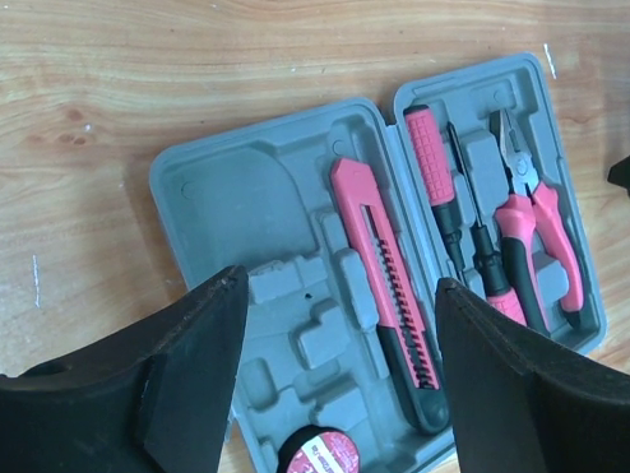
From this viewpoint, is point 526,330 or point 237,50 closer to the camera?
point 526,330

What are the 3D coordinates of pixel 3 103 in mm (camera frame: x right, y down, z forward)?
(-129, -55, 209)

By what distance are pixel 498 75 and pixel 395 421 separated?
0.710 ft

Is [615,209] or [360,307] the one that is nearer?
[360,307]

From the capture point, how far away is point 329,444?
0.249 metres

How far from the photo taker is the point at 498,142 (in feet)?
0.986

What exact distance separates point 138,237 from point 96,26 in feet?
0.316

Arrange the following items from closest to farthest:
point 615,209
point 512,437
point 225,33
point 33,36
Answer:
point 512,437
point 33,36
point 225,33
point 615,209

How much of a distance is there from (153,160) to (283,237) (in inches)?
2.84

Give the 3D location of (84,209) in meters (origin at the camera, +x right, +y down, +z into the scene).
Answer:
(-0.100, -0.012, 0.222)

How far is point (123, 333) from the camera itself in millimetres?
96

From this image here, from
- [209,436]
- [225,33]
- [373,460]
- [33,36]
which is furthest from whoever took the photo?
[373,460]

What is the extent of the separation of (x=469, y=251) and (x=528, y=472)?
0.768 feet

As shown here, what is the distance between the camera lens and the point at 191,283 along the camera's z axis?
0.722 feet

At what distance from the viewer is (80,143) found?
221 millimetres

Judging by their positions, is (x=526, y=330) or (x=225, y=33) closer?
(x=526, y=330)

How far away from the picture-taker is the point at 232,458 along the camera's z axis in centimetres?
24.7

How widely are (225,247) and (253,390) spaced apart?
2.79 inches

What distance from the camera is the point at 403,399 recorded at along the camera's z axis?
10.85 inches

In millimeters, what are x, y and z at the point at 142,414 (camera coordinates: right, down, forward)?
(-25, 26, 76)

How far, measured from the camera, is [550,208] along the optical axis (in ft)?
1.010

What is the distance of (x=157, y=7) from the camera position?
0.767 ft

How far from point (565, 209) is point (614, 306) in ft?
0.370
